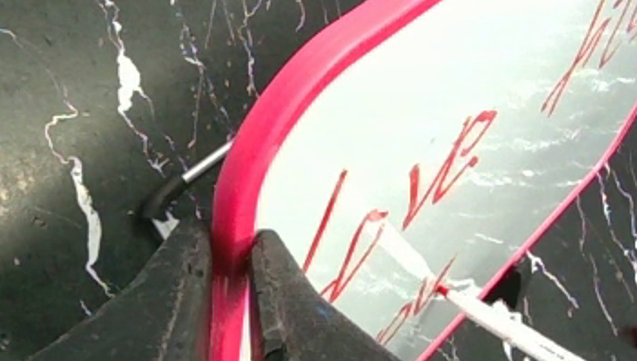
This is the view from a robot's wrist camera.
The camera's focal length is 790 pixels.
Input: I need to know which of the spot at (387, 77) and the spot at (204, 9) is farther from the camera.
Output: The spot at (204, 9).
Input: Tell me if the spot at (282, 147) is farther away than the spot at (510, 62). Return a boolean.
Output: False
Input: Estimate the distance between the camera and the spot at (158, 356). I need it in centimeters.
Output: 8.4 centimetres.
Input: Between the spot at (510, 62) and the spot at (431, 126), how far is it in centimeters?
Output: 3.6 centimetres.
